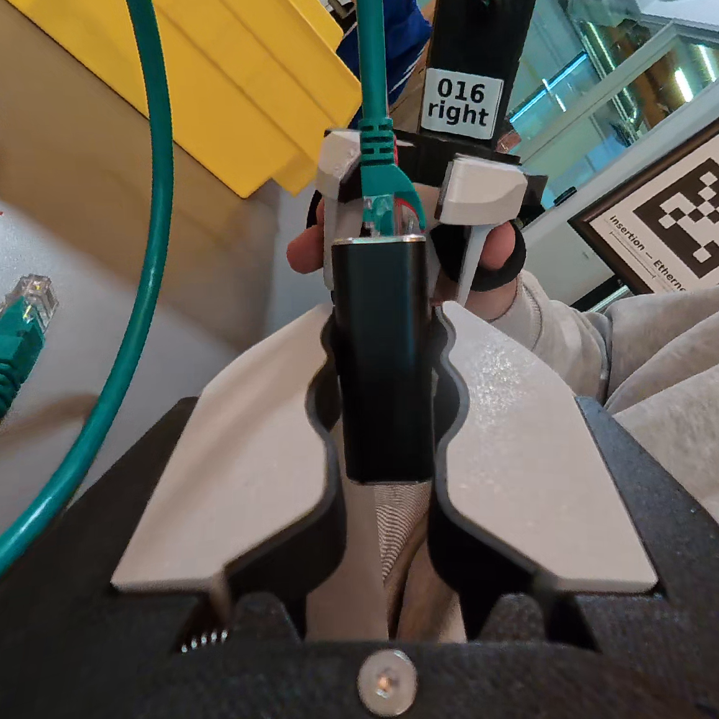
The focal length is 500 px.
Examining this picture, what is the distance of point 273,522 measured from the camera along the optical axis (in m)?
0.07

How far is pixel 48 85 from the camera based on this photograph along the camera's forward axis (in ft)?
0.77

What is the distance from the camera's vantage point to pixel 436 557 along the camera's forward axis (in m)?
0.08

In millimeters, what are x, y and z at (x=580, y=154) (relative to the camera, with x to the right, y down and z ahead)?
(1931, -1780, 4144)

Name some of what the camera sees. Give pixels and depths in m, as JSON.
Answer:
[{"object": "small black switch", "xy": [380, 359], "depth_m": 0.113}, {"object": "framed marker sign", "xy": [703, 223], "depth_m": 0.738}, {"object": "loose green plug", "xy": [5, 339], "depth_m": 0.128}]

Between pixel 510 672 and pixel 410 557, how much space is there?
0.761 ft

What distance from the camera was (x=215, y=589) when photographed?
0.07 metres

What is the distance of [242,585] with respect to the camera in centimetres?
6.6

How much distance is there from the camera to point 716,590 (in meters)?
0.06

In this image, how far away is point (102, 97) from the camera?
26.4 cm

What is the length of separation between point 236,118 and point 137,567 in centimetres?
27.2

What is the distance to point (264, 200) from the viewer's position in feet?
1.14

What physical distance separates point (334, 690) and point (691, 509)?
55 mm

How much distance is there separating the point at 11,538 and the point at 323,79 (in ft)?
0.82

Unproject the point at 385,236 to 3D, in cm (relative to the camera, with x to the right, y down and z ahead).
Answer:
(0.6, -2.7, 11.0)
